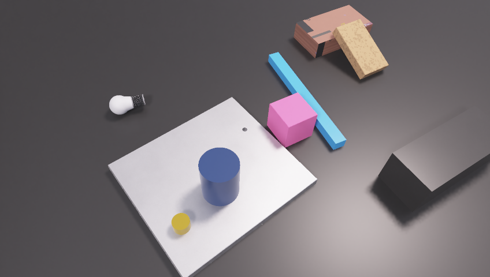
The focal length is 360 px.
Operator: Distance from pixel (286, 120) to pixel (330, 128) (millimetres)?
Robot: about 60mm
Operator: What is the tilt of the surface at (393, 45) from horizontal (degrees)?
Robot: about 0°
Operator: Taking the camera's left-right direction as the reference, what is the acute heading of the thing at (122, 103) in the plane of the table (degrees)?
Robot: about 19°
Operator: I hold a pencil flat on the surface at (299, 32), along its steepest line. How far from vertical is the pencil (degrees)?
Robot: about 0°
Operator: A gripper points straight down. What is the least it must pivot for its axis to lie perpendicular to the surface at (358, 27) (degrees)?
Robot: about 22°
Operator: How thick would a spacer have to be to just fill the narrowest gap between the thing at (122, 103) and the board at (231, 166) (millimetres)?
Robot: about 51mm
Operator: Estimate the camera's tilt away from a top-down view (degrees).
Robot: about 37°
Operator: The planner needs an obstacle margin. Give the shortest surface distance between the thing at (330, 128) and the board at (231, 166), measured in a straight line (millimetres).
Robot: about 47mm
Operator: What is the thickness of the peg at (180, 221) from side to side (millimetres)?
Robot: about 16mm
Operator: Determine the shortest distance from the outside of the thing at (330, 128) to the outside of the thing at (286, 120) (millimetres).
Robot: about 12mm
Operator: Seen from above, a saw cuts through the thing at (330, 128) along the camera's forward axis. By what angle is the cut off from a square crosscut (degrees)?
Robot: about 65°
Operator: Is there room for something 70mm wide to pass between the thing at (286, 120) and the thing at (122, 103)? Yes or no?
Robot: yes
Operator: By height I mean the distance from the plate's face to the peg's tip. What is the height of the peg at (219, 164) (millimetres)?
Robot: about 45mm
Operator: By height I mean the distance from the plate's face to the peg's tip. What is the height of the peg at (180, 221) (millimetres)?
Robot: about 11mm
